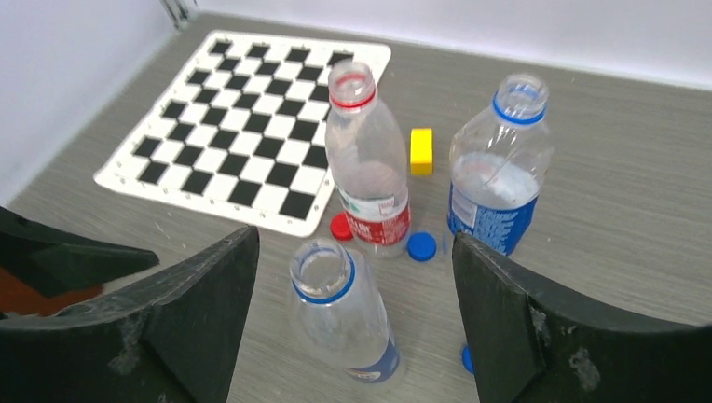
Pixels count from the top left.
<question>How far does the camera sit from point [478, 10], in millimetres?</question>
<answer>545 mm</answer>
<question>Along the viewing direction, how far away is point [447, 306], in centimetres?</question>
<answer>39.4 cm</answer>
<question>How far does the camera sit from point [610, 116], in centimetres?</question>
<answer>48.5 cm</answer>
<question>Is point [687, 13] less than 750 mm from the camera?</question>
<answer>yes</answer>
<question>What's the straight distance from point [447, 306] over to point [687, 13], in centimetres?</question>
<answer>43.0 cm</answer>
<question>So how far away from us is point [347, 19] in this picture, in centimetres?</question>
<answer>64.9 cm</answer>
